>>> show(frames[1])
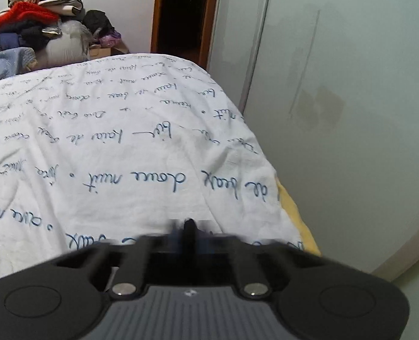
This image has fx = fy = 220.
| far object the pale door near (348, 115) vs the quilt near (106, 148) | the pale door |
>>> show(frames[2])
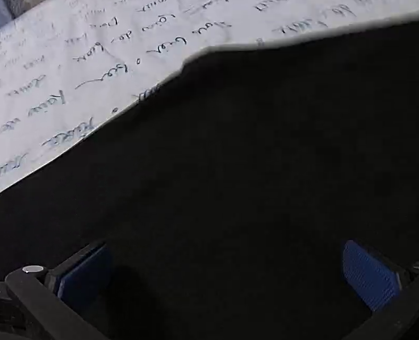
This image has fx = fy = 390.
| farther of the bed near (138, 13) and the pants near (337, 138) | the bed |
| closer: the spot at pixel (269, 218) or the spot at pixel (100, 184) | the spot at pixel (269, 218) |
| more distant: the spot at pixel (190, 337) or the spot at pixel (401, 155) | the spot at pixel (401, 155) |
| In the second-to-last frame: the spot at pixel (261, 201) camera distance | 0.188 m |
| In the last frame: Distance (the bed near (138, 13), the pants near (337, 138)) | 0.334 m |
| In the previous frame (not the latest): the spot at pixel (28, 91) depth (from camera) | 0.340 m |
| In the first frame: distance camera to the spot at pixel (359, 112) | 0.354 m |
